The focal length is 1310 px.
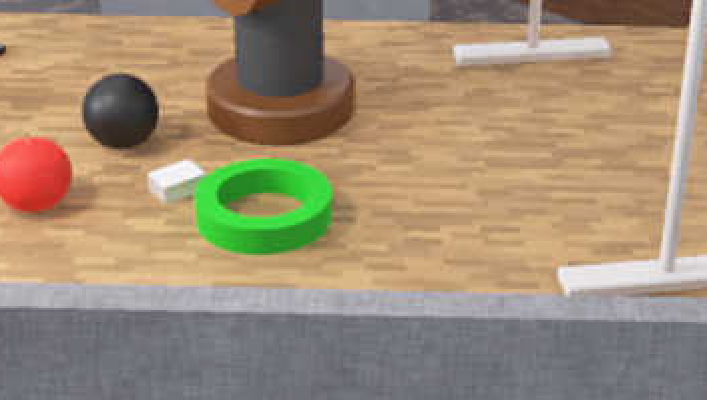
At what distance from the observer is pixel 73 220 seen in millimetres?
1077

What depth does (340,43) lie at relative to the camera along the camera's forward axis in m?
1.369

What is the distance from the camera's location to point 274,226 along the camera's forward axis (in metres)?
1.024

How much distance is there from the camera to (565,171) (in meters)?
1.141

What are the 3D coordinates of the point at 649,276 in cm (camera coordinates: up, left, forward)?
(-5.7, -22.3, 98.5)

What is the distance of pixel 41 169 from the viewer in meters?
1.053

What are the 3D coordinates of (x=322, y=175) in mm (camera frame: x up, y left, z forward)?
(20, 26, 1089)

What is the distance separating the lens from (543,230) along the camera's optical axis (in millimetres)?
1062

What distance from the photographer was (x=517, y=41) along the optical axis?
4.508 feet

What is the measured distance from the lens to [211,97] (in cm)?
119.4

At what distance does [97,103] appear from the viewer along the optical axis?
3.731 ft
